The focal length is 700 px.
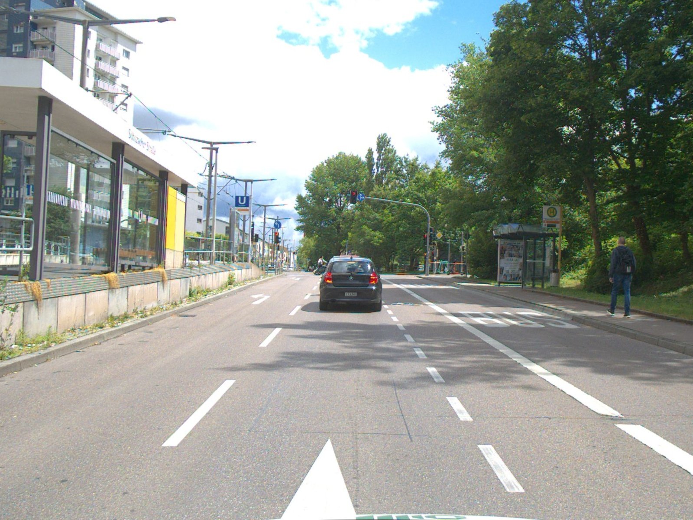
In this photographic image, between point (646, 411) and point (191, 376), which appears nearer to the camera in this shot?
point (646, 411)

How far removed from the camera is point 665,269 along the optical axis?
29.6 m

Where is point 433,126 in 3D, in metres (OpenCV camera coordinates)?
(4.82, -7.00, 38.41)

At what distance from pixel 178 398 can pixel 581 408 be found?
4184 mm

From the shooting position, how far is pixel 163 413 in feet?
22.2

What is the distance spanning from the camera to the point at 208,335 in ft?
43.0

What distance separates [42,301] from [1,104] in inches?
125

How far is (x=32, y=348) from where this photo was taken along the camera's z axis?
33.0 ft

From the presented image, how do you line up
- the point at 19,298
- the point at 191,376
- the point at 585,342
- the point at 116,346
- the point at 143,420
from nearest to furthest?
the point at 143,420
the point at 191,376
the point at 19,298
the point at 116,346
the point at 585,342

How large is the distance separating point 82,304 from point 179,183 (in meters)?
8.14

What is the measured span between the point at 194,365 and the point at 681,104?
71.2 ft

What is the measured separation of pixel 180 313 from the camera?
17126 mm

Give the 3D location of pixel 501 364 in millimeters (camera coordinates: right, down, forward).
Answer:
(2218, 1419, 9916)

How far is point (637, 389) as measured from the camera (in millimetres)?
8215

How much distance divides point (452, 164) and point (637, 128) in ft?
46.2

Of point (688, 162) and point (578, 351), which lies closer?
point (578, 351)

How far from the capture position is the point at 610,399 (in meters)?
7.50

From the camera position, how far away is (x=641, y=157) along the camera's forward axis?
27.7 meters

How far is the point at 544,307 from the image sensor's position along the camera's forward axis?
790 inches

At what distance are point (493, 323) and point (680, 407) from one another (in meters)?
8.81

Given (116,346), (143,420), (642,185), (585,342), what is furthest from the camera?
(642,185)

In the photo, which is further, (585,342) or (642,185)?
(642,185)

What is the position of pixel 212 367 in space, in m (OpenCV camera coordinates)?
(-1.80, 1.37, 9.46)
